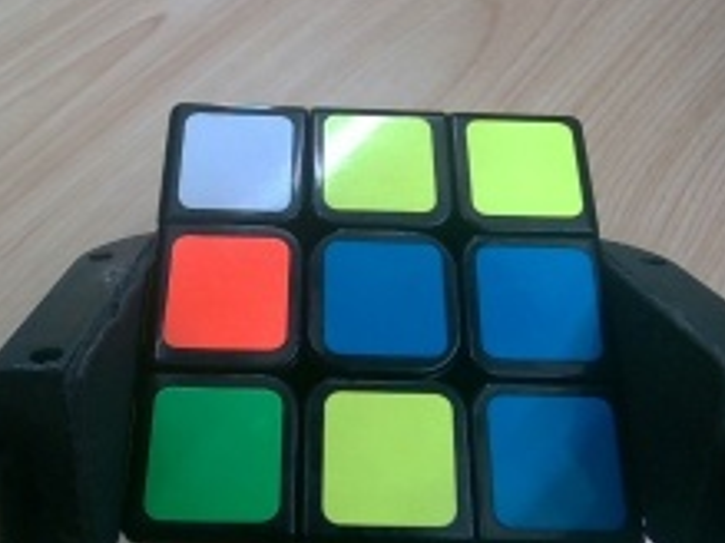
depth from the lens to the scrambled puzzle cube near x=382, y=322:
3.6 in.
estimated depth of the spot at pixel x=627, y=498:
3.4 in.
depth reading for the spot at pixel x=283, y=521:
3.2 in.
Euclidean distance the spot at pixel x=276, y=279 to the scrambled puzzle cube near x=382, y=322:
0.6 in.
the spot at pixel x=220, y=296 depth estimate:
3.6 in.
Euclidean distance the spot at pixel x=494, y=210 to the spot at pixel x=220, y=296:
1.5 in.
